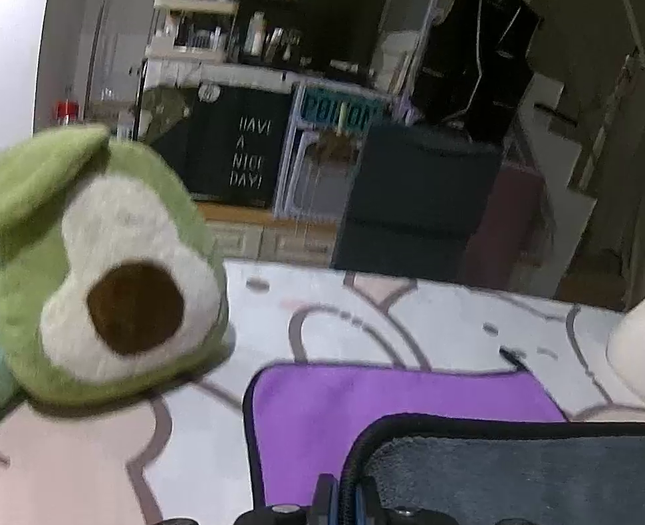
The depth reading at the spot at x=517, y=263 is two hundred thirty-seven centimetres.
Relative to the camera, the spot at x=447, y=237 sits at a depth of one hundred twenty-eight centimetres.
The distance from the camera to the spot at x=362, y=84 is two hundred thirteen centimetres.
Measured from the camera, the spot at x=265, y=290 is forty-nine centimetres away.
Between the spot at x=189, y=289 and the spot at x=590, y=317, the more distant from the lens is the spot at x=590, y=317.
